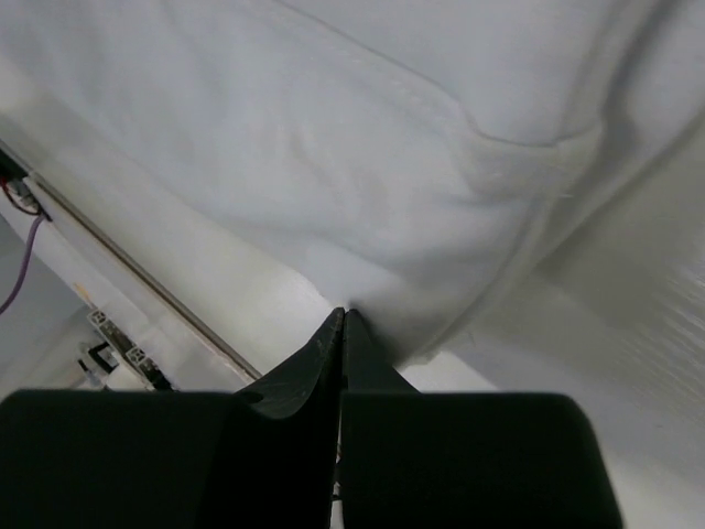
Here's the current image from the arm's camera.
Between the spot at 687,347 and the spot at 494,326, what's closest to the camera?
the spot at 687,347
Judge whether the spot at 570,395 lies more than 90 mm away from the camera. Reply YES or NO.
YES
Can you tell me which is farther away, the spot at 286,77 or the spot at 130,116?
the spot at 130,116
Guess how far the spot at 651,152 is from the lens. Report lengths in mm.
76 mm
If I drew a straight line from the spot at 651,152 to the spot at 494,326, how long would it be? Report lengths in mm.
72 mm
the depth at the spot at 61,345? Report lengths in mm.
2376 mm
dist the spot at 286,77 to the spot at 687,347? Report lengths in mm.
123 mm
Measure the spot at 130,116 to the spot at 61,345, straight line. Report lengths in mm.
2724 mm
